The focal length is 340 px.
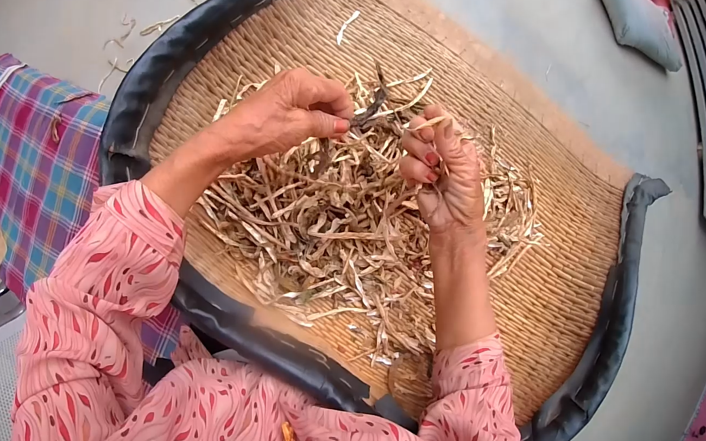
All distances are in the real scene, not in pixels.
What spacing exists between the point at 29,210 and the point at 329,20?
70.0cm

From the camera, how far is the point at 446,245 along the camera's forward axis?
312 mm

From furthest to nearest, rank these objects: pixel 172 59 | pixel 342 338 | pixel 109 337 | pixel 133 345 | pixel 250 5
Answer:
pixel 342 338 → pixel 250 5 → pixel 172 59 → pixel 133 345 → pixel 109 337

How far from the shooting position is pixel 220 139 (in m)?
0.220

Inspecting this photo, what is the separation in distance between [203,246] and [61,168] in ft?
1.256

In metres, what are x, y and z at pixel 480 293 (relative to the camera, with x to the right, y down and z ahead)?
(0.128, 0.073, 0.311)

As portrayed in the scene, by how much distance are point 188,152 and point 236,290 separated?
20.9 centimetres

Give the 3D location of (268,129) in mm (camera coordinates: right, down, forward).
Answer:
(-61, -66, 233)

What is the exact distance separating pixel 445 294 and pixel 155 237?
26.6cm

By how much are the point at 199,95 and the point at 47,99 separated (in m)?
0.473

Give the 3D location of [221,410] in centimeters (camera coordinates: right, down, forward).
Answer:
(-10.5, 16.1, 23.2)

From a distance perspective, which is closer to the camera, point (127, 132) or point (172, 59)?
point (127, 132)

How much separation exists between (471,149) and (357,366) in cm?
29.5

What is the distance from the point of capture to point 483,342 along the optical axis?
304 millimetres

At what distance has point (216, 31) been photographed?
0.317 metres

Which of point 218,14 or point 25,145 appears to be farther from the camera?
point 25,145

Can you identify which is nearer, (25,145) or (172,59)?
(172,59)

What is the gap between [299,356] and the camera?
28.9 centimetres

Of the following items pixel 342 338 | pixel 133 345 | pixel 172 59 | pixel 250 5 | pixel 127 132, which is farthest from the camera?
pixel 342 338

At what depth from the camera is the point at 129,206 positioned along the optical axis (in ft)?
0.653

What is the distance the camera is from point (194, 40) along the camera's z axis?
29.3 cm

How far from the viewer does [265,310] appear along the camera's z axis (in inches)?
14.96

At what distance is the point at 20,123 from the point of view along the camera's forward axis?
43.8 cm
